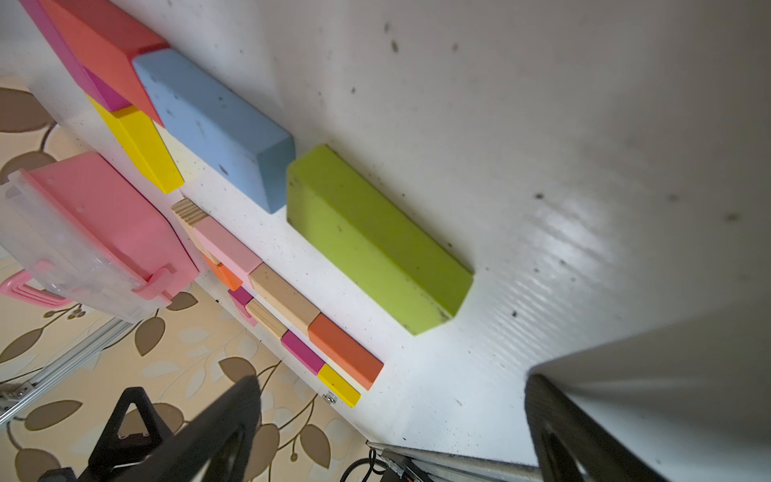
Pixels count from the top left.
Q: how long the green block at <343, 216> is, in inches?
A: Estimated 2.4 inches.
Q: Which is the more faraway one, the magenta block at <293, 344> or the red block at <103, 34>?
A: I'd go with the magenta block.
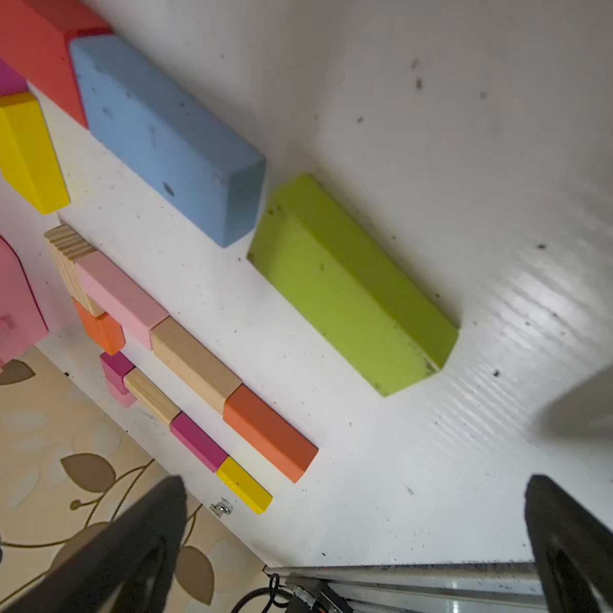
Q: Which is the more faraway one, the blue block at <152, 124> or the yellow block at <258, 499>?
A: I'd go with the yellow block.
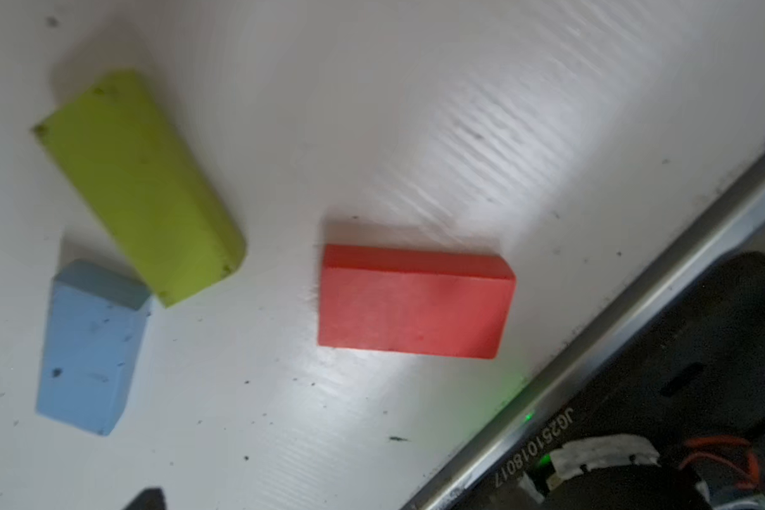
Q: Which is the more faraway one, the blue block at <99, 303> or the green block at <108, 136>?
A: I'd go with the blue block.
